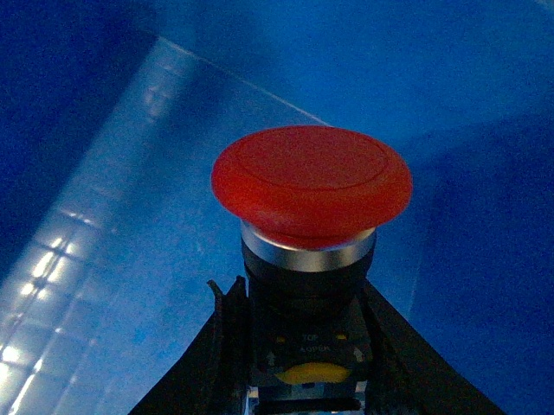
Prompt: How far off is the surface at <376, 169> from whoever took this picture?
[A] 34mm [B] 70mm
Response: [B] 70mm

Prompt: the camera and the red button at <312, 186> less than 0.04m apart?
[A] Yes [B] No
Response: [B] No

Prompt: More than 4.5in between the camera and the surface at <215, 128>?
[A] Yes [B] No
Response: [A] Yes

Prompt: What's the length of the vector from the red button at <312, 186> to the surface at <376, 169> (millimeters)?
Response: 16mm

